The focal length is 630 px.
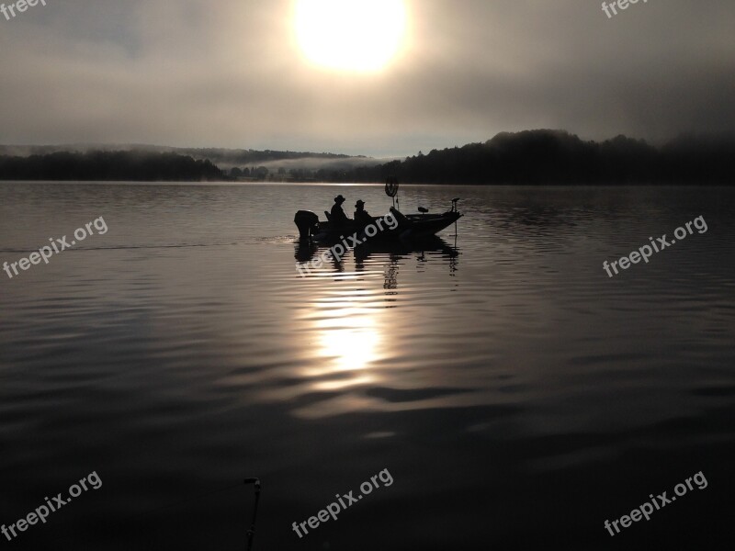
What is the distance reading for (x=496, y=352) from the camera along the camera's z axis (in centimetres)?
1391

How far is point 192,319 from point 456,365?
836 cm

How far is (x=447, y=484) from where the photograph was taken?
7648mm

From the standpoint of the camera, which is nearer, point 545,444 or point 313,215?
point 545,444

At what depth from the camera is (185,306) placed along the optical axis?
19.8 meters

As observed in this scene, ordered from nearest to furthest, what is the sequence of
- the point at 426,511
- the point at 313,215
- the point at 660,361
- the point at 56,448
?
the point at 426,511 < the point at 56,448 < the point at 660,361 < the point at 313,215

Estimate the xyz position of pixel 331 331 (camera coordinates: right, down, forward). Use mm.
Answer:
(-922, 1412, 16000)

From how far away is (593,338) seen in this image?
15.3m

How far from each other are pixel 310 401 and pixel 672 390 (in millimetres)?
6437

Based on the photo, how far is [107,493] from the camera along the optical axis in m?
7.47

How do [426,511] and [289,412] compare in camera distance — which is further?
[289,412]

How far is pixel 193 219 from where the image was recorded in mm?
70562

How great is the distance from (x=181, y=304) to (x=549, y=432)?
45.9 ft

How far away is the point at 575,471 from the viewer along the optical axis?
7.98 meters

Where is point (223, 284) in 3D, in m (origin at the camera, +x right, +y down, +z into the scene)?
(-5.69, 0.35, 24.92)

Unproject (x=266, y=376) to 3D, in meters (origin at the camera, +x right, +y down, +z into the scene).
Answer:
(-1.93, 1.95, 12.11)

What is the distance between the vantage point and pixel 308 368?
1259 centimetres

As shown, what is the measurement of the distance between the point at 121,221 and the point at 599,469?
212ft

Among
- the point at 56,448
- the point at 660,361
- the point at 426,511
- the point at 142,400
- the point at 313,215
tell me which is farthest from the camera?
the point at 313,215

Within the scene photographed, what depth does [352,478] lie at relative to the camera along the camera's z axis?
7.82 m

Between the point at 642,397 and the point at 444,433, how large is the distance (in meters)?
4.05

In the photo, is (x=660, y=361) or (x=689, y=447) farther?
(x=660, y=361)

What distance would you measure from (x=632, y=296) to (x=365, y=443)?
1588 cm
